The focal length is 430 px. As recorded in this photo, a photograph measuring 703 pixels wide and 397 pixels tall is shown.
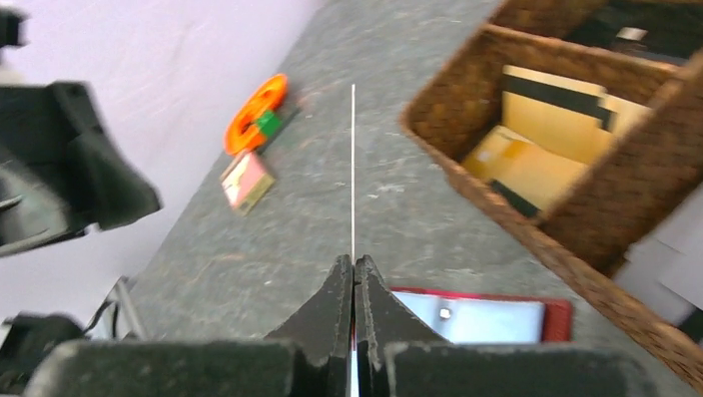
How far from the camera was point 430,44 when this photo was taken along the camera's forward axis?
0.496 m

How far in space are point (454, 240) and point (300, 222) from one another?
0.208 metres

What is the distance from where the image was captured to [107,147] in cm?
26.7

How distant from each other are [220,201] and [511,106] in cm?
48.0

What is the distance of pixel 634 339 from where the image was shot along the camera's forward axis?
0.206 meters

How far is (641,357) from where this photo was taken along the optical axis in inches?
8.06

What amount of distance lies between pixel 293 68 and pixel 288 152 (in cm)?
23.2

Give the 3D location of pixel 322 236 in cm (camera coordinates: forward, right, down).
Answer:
(44.0, -3.0, 3.9)

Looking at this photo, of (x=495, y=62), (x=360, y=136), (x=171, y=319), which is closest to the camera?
(x=495, y=62)

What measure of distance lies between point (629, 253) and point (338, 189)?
0.956 ft

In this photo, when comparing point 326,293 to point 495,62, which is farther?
point 495,62

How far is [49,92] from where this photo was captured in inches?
11.05

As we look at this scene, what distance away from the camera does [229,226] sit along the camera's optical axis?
601mm

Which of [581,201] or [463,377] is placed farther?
[581,201]

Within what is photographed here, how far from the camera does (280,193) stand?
21.68 inches

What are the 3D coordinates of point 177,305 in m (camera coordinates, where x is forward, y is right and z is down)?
(0.580, -0.235, 0.145)

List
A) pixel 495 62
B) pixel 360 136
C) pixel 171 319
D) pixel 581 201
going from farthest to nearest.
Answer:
1. pixel 171 319
2. pixel 360 136
3. pixel 495 62
4. pixel 581 201

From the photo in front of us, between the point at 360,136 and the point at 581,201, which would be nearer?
the point at 581,201

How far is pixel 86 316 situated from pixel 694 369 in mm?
879

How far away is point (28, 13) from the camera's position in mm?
655

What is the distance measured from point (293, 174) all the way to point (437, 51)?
0.227 metres

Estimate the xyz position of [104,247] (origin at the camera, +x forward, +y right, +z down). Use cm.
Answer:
(77.2, -44.1, 8.9)

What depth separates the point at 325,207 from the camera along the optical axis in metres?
0.464
